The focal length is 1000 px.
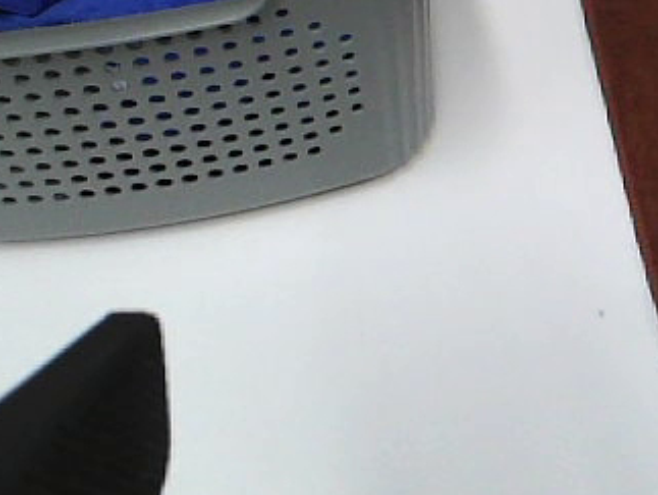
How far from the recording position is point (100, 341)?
112 millimetres

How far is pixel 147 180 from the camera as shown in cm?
41.0

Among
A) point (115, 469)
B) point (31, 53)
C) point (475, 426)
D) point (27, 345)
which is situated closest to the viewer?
point (115, 469)

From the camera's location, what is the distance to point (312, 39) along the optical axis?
0.357m

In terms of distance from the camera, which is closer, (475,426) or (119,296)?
(475,426)

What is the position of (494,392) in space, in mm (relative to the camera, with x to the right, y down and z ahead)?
(63, 54, 386)

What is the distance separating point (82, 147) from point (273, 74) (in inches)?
3.09

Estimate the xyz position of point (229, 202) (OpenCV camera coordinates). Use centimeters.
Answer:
(-4.2, -1.9, 43.2)

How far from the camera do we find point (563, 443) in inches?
14.64

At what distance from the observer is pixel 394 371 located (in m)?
0.397

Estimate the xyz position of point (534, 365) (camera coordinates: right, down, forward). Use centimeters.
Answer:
(7.9, 4.5, 39.0)

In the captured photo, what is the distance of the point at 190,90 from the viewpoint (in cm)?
36.9

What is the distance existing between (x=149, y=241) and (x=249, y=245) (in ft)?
0.143

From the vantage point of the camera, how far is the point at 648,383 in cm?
37.9

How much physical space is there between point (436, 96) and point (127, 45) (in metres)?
0.175

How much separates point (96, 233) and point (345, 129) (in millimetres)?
118

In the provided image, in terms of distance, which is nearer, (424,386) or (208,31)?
(208,31)

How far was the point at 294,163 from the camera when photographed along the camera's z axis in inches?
16.36

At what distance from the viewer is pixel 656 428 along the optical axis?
36.9 centimetres

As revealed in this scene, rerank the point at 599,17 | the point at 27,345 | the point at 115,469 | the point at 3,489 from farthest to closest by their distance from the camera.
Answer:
the point at 599,17, the point at 27,345, the point at 115,469, the point at 3,489

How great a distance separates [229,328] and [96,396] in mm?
317

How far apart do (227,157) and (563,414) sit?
0.163m

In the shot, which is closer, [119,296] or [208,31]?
[208,31]
